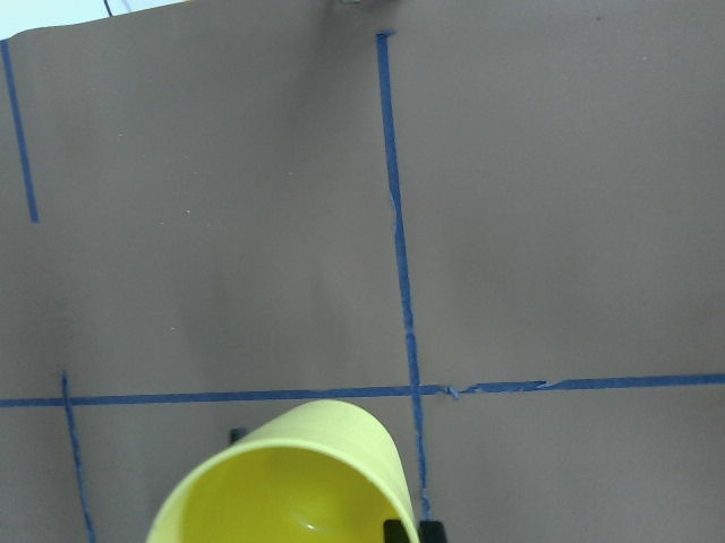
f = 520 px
Prompt: i need the depth for the surface at (607, 89)
Report lengths in m.
Response: 0.455

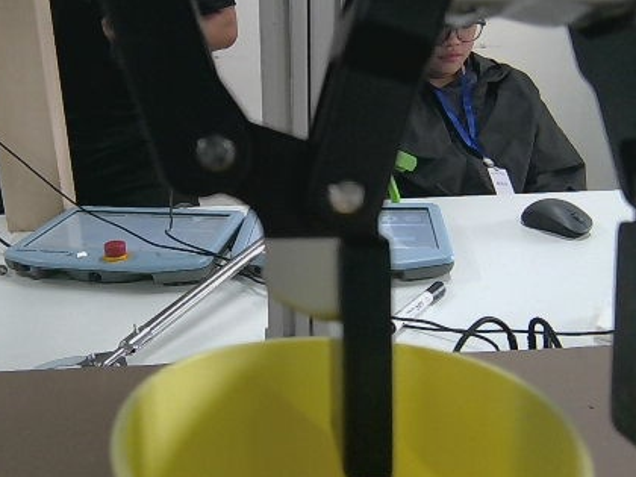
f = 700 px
Prompt: i need the depth for the surface at (273, 74)
Report lengths in m.
Response: 0.451

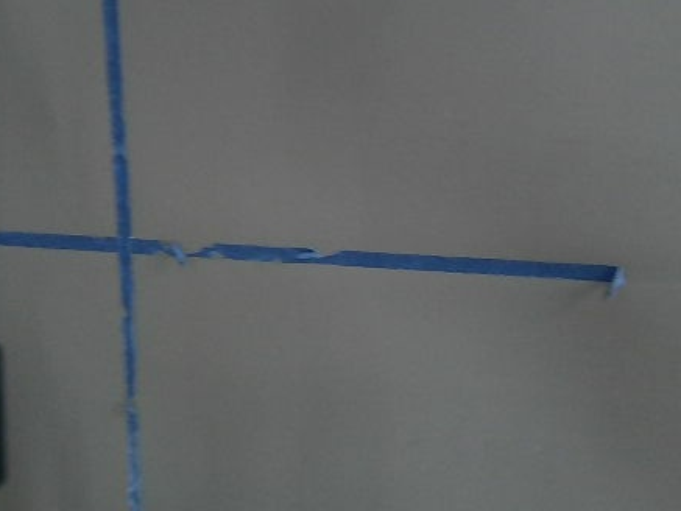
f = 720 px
Prompt: i need the depth for the surface at (303, 429)
Report lengths in m.
Response: 0.474

